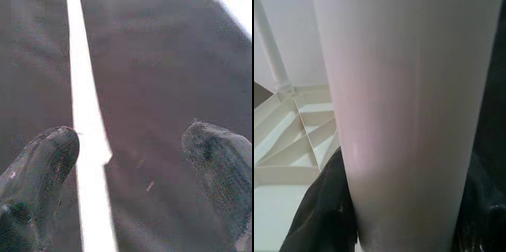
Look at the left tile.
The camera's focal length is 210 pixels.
Find the depth of the spot at pixel column 212, row 168. Give it in centimetres. The spot at pixel column 212, row 168 sits about 8.2 cm away.
i need the depth for the spot at pixel column 193, row 147
Give it in centimetres. Roughly 9.5 cm from the viewpoint.
How far away does the spot at pixel column 224, row 145 sit from the point where this was shot? Give it in centimetres. Close to 7.5 cm.
How far is the spot at pixel column 14, row 170 from me, looking through this camera? Give it in centimetres. About 6.4 cm.
Estimate the real-world distance between the spot at pixel column 29, row 162 and the spot at pixel column 14, row 170. Give it in centimetres. Straight line: 0.5 cm.
